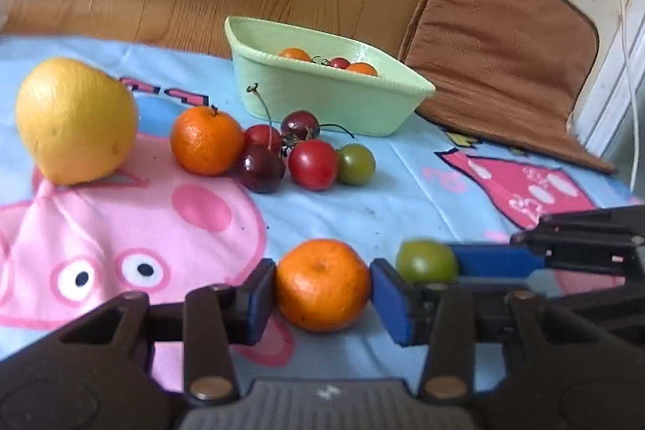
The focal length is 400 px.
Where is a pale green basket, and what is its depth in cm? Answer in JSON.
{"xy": [329, 77], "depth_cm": 27.9}
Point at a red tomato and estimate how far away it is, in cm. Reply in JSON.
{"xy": [313, 165], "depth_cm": 22.4}
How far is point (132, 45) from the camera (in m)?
0.373
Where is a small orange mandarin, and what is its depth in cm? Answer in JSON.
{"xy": [323, 285], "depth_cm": 13.4}
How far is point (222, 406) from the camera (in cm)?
5.6
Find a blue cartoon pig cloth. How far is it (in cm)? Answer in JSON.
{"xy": [105, 237], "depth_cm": 15.6}
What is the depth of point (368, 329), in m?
0.159
